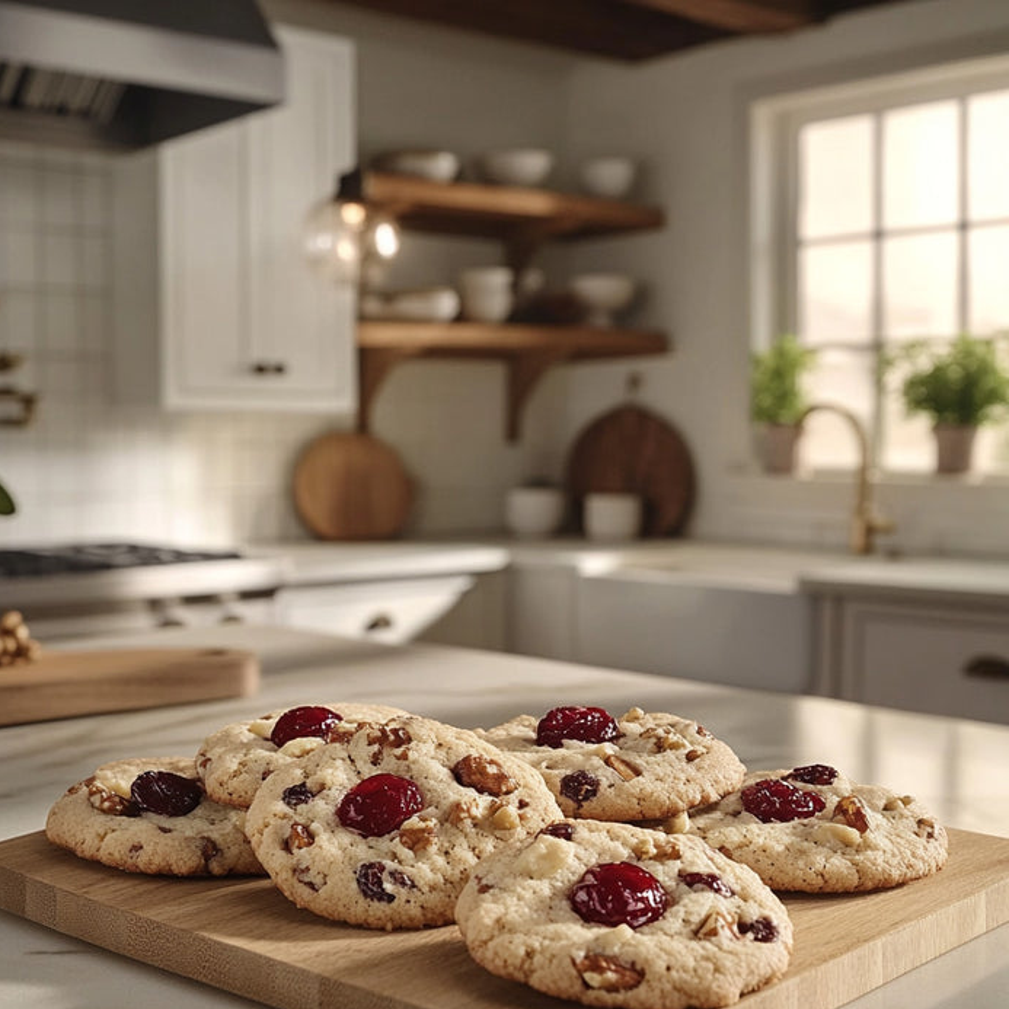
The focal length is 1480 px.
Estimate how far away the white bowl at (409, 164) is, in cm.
415.6
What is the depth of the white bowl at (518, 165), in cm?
442.2
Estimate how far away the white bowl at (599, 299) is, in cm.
460.2
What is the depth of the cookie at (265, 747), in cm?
104.3
